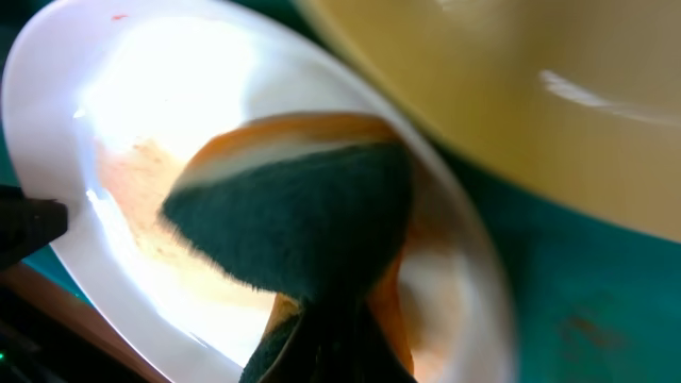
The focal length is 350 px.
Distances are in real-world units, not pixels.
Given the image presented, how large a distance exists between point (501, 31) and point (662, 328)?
8.2 centimetres

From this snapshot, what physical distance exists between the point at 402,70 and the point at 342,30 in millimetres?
17

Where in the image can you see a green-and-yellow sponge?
(298, 207)

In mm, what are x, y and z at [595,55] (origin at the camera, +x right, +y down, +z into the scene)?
(49, -26, 65)

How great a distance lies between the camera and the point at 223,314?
0.512 ft

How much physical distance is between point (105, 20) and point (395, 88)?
0.289ft

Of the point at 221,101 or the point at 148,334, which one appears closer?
the point at 221,101

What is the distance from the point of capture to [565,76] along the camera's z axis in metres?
0.069

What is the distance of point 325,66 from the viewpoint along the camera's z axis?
0.086 meters

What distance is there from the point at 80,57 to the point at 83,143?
0.122 ft

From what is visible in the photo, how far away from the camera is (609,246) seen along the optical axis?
0.081m

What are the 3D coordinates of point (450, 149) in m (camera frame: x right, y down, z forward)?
(0.028, -0.010, 0.084)

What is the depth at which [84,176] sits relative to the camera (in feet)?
0.467

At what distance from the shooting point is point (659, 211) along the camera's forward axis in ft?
0.240

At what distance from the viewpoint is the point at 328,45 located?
0.276ft

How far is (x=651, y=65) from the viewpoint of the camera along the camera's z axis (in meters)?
0.062

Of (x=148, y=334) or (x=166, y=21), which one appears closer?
(x=166, y=21)

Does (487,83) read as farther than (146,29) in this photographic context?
No
